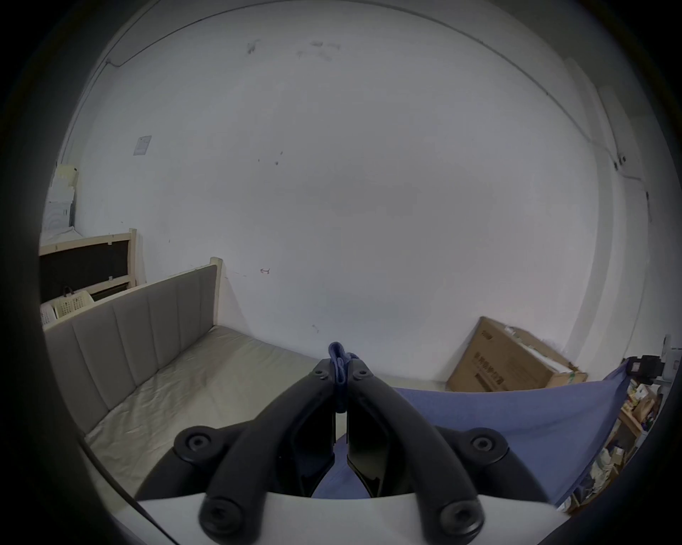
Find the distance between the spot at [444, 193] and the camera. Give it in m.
Around 0.862 m.
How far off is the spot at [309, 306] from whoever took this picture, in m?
Maybe 0.997 m.
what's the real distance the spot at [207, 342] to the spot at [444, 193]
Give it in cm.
Roughly 139.2 cm in a straight line.
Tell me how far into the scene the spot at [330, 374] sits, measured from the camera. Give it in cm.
I'd say 8.9 cm.
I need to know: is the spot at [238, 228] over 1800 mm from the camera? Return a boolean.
False
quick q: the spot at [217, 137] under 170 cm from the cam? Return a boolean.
True
